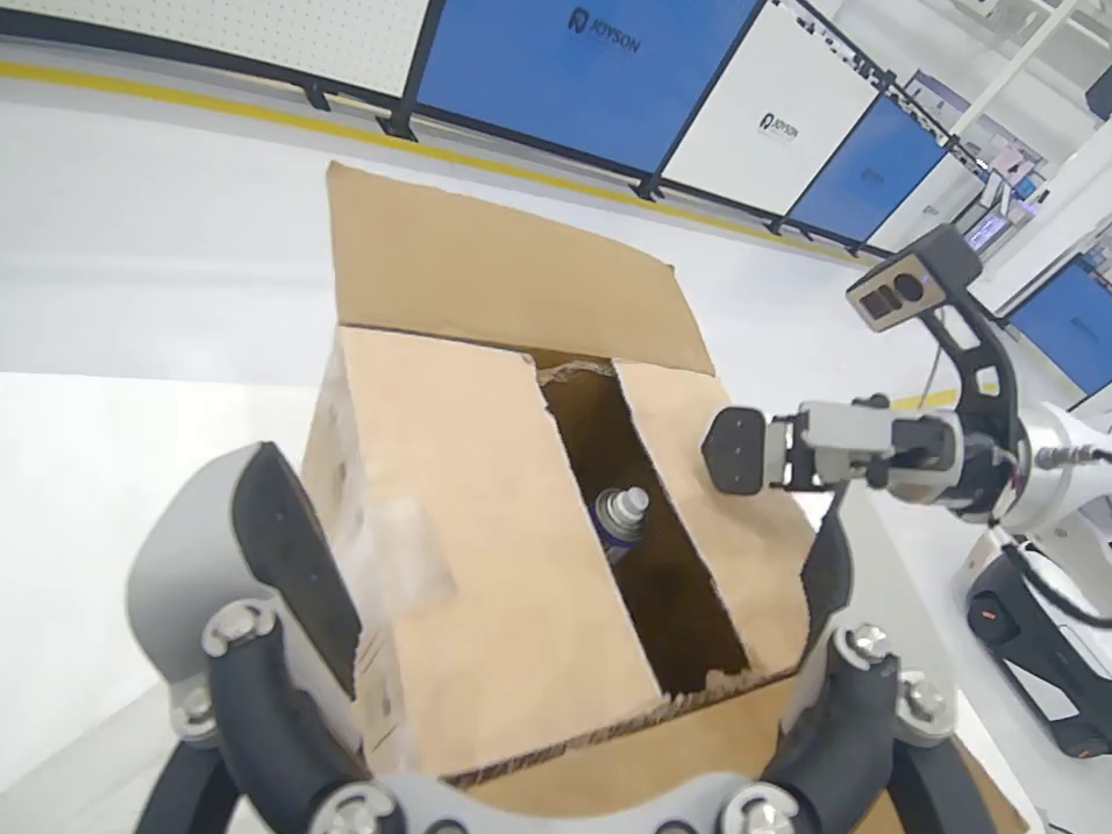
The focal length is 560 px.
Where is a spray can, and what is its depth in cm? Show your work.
Pixel: (619, 510)
Edges: (615, 489), (632, 547)
Size in pixels = sqrt((632 - 615)**2 + (547 - 489)**2) = 60 px
Physical size ~ 4.2 cm
Distance from the camera = focal length * physical size / size in pixels = 560 * 4.2 / 60 = 39.2 cm
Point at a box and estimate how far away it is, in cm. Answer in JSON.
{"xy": [515, 365], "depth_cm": 35.8}
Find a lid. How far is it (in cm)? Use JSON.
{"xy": [422, 258], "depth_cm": 35.7}
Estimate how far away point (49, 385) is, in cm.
35.8
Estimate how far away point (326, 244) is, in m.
1.571
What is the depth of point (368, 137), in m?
2.069
